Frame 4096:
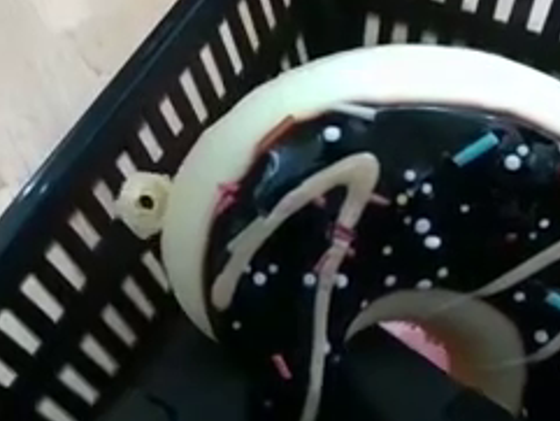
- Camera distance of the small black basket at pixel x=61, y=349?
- Around 12.8 cm.
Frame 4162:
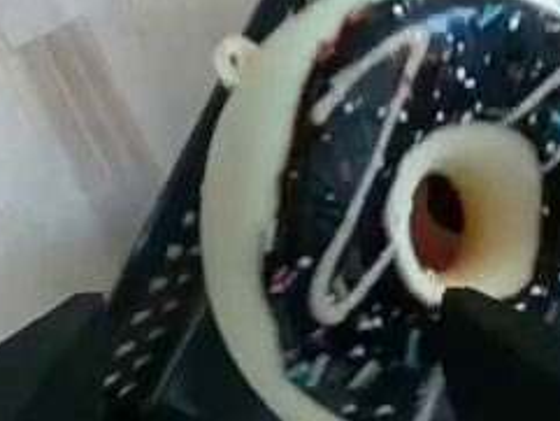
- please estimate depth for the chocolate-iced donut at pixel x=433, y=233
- 13.7 cm or so.
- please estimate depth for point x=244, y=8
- Maybe 18.1 cm.
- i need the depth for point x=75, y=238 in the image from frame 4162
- 18.0 cm from the camera.
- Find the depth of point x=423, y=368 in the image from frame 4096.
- It's about 8.0 cm away.
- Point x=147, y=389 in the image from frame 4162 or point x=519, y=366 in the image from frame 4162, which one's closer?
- point x=519, y=366 in the image from frame 4162
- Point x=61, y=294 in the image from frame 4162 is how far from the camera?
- Around 18.0 cm.
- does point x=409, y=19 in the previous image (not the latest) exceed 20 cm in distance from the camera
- no
